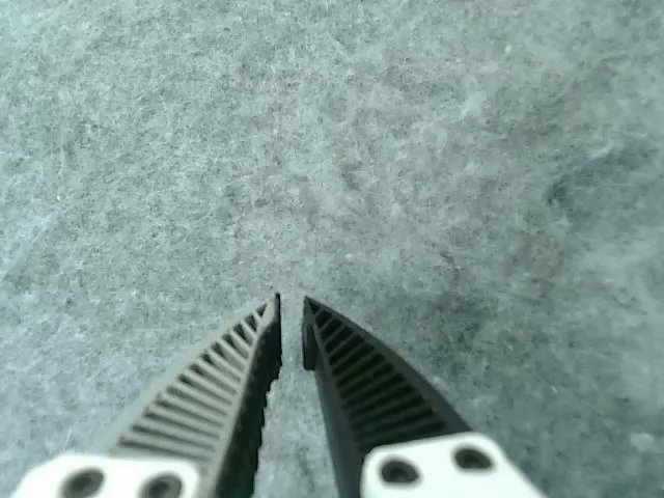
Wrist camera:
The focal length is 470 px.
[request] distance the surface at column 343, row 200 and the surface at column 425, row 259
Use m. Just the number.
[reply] 0.032
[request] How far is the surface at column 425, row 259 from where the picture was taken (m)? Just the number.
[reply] 0.144
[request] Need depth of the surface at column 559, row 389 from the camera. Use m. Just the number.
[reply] 0.132
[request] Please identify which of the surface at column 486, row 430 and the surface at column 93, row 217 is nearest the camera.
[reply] surface at column 486, row 430
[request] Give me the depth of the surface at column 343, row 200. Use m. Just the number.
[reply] 0.151
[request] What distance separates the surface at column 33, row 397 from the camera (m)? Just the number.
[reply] 0.153
